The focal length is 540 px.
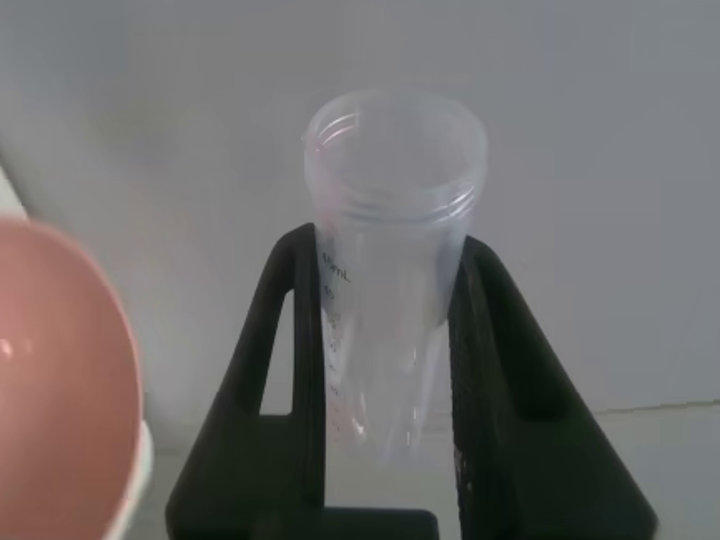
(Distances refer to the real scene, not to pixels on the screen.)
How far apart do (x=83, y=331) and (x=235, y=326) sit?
109 mm

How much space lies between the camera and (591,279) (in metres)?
0.322

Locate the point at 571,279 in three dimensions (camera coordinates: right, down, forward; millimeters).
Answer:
(124, 6, 323)

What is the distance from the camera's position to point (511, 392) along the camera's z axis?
0.282ft

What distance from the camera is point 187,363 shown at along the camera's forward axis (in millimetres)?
371

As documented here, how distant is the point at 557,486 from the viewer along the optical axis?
0.070 meters

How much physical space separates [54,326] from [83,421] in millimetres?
48

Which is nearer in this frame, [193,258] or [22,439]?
[22,439]

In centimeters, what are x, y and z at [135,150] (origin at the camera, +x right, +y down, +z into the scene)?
(-12.2, -6.5, 28.7)

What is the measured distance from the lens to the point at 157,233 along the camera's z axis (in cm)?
31.5

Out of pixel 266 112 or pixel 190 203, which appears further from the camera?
pixel 190 203

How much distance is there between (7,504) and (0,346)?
0.069 meters

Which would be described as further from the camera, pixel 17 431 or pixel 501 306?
pixel 17 431

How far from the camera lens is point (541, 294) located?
0.329 m

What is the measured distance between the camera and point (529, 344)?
0.301ft

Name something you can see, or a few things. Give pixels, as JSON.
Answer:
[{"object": "clear test tube", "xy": [394, 183]}]

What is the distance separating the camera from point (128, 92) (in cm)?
27.0

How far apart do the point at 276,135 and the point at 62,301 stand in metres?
0.133
